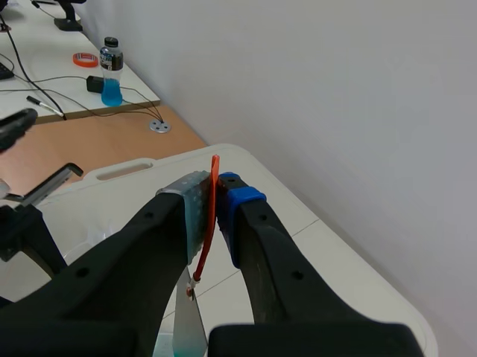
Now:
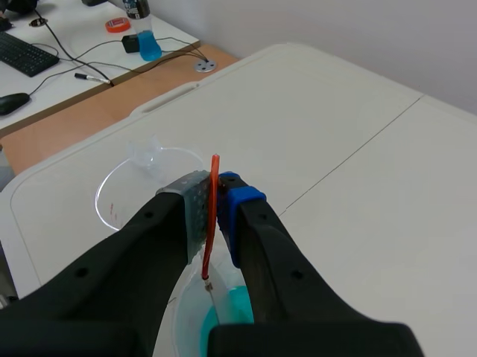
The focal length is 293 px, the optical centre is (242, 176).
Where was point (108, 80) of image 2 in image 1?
[62, 113]
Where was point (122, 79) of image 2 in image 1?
[76, 116]
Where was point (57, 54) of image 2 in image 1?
[12, 69]
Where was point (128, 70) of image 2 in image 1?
[85, 109]
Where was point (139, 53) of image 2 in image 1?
[100, 95]
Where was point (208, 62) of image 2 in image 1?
[163, 123]
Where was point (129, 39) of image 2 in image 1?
[94, 80]
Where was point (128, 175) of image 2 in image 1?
[73, 239]
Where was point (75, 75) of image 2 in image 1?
[28, 97]
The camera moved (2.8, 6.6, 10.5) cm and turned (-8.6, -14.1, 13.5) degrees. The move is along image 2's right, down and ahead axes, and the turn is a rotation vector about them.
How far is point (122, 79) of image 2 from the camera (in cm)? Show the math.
Same point in image 1: (76, 116)
Lens distortion: small
Without the rotation = (76, 116) rotated by (8.6, 14.1, -13.5) degrees = (144, 108)
Shift in y = 108 - 79 = 29 px
Pixels from centre = 108 - 176 = -68 px
Depth = (focal length · move down - pixels from centre · move ahead) / shift = (293 · 6.6 - (-68) · 10.5) / 29 = (1933.8 - (-714)) / 29 = 2647.8 / 29 = 91.3 cm
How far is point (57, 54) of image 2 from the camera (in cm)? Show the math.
Same point in image 1: (12, 69)
Lens distortion: too large to triangulate
Depth by eye ≈ 100.2 cm
